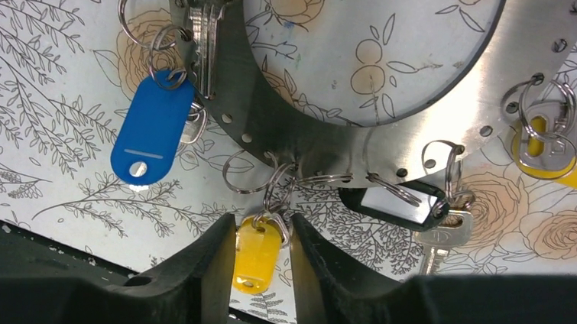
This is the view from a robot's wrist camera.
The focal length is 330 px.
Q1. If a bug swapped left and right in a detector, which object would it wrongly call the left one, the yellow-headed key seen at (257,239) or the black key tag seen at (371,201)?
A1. the black key tag

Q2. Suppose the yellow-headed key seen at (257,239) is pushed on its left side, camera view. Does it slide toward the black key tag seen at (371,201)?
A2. yes

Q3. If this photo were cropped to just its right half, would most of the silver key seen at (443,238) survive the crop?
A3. yes

